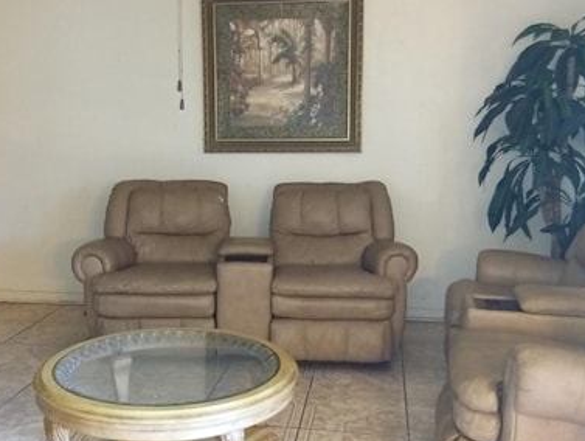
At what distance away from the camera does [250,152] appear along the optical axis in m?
4.98

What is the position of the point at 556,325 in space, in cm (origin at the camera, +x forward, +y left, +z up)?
(314, -110, -44)

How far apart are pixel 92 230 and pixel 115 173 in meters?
0.45

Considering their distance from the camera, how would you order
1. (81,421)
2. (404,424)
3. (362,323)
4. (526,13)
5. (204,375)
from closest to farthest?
(81,421), (204,375), (404,424), (362,323), (526,13)

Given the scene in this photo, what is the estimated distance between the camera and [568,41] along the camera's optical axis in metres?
4.30

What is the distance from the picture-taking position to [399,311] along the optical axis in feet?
13.1

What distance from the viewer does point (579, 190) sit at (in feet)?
14.2

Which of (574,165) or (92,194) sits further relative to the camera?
(92,194)

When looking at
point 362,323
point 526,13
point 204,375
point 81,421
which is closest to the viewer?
point 81,421

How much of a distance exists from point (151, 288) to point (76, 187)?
1.51 m

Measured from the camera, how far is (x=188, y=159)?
5055 mm

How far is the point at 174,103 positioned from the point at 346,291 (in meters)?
1.94

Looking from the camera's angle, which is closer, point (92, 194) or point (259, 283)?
point (259, 283)

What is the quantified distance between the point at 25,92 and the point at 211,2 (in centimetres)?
149

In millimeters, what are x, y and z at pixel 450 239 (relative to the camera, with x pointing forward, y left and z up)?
(4950, -1052, -129)

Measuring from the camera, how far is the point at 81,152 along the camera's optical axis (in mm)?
5127

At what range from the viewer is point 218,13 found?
4845mm

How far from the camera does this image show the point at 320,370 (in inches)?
160

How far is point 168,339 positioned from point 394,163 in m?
2.31

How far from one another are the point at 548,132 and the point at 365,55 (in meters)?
1.29

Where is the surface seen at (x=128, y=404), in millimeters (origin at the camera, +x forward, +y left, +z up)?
(2411, 546, -610)

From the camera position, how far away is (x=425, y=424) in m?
3.37

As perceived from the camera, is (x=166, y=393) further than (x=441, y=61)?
No
